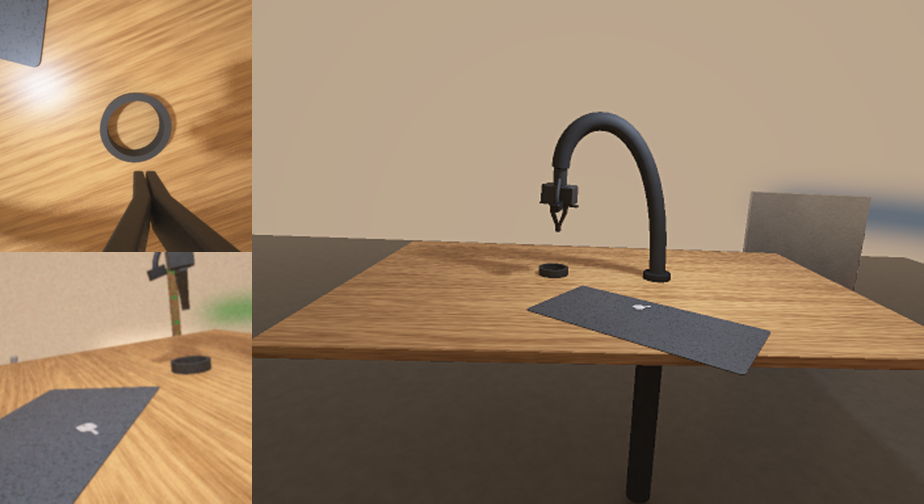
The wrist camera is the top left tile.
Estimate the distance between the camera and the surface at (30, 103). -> 205 mm, roughly.
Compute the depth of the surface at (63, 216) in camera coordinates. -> Somewhere near 257 mm.
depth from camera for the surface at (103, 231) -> Its depth is about 271 mm.
